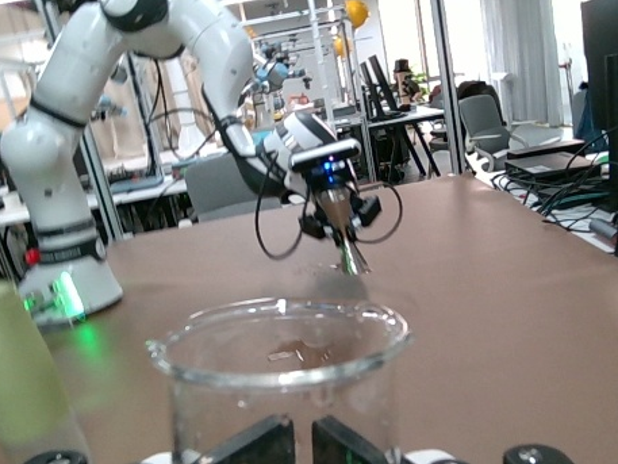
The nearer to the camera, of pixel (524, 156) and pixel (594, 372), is pixel (594, 372).
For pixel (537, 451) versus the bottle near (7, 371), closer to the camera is pixel (537, 451).
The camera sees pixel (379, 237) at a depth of 122.5 cm.
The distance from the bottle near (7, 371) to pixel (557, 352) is 60.8 cm.
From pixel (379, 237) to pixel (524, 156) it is 65.1 cm.
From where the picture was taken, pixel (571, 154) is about 146.2 cm away.
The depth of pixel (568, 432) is 49.6 cm.
